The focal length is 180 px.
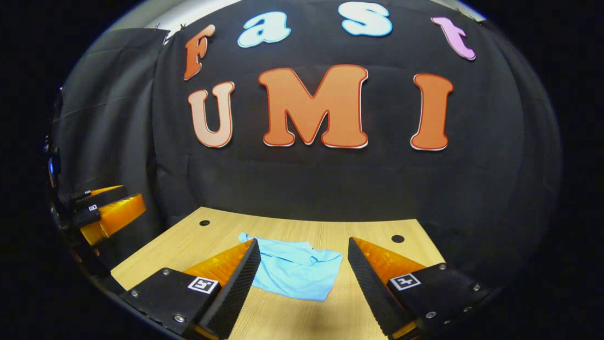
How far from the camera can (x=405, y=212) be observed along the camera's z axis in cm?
63.3

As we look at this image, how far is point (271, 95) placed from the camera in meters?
0.536

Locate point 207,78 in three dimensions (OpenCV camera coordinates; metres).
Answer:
(-0.404, -0.438, 0.568)

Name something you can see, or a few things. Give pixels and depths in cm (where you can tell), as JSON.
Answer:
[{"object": "pale yellowish wood-grain table", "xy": [287, 325]}, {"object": "plain light-blue shirt", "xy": [295, 270], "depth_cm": 43.0}]

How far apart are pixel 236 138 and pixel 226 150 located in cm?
7.7

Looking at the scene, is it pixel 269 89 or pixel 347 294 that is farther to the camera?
pixel 269 89

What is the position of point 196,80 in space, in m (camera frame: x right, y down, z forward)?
(-0.477, -0.454, 0.582)

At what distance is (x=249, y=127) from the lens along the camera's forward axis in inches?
24.00

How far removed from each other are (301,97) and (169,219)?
2.898ft

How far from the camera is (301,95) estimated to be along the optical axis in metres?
0.520

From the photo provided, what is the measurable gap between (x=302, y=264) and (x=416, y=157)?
0.554 metres

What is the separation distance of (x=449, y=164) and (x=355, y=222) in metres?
0.482

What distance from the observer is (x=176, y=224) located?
63.5 centimetres

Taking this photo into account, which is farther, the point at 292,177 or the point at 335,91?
the point at 292,177

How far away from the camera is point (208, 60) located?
54.4cm

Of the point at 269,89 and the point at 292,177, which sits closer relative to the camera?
the point at 269,89

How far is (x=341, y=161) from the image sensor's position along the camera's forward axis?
1.948ft

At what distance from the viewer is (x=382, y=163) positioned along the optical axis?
1.864 feet
